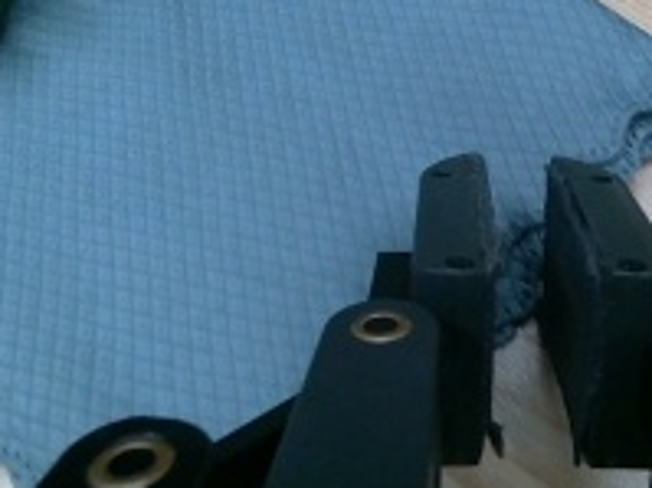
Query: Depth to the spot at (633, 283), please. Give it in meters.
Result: 0.066 meters
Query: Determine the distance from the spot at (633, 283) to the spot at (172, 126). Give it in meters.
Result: 0.090 meters
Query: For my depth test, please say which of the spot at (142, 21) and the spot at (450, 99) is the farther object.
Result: The spot at (142, 21)
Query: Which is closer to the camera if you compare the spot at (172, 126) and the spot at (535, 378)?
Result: The spot at (535, 378)
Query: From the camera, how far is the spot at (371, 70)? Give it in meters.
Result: 0.129 meters
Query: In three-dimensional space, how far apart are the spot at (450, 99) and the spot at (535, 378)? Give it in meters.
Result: 0.051 meters
